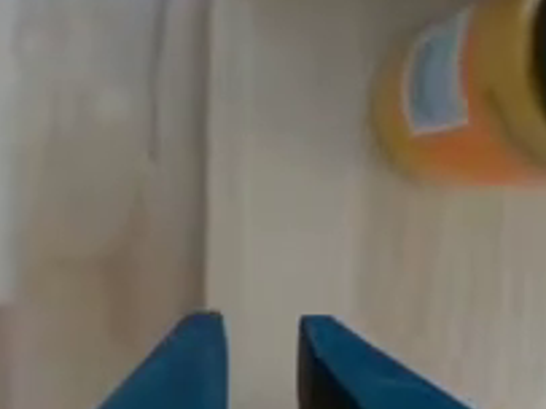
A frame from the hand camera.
The distance from the camera to point (197, 224) is 27.9 cm.
The camera is separated from point (79, 402) by 27.2 cm.
Along the camera's viewing axis, point (321, 87) is 24.0 cm out.
The straight-line distance between point (423, 404) and point (264, 208) is 15.8 cm.
In the depth comparison of point (423, 404) and point (264, 208), the closer one is point (423, 404).
